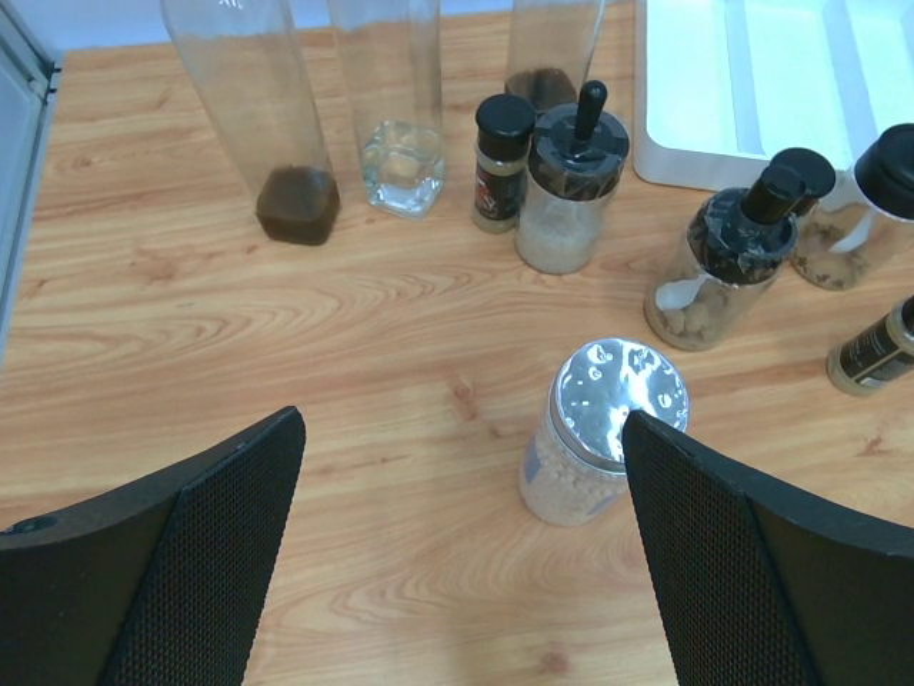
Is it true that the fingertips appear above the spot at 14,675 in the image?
Yes
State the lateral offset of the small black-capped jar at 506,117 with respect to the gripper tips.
Right by 2.6 centimeters
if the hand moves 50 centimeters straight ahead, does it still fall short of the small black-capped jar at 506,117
No
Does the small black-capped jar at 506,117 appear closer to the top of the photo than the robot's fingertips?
Yes
